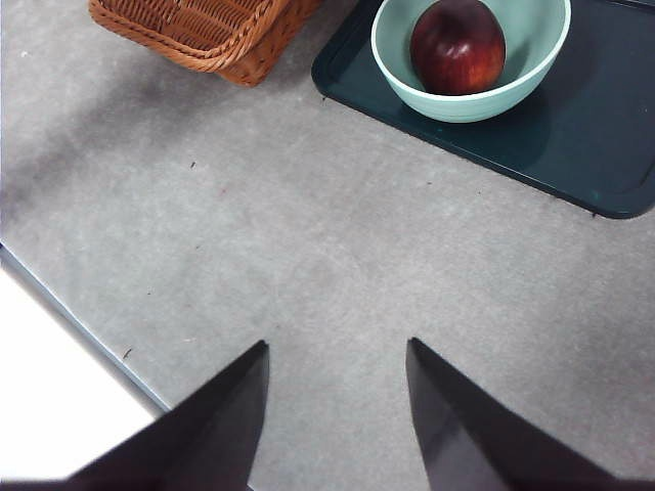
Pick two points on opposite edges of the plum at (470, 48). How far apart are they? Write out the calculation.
Real size ≈ 6.0 cm
Endpoints: (409, 48), (505, 48)
Size in pixels = 505 − 409 = 96 px
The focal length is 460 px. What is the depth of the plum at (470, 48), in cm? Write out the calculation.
Distance = focal length × real size / size in pixels = 460 × 6.0 / 96 = 28.8 cm
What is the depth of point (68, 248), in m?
0.392
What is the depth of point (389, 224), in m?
0.318
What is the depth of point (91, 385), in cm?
33.8
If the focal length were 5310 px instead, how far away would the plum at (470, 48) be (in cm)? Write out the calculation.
Distance = focal length × real size / size in pixels = 5310 × 6.0 / 96 = 331.9 cm
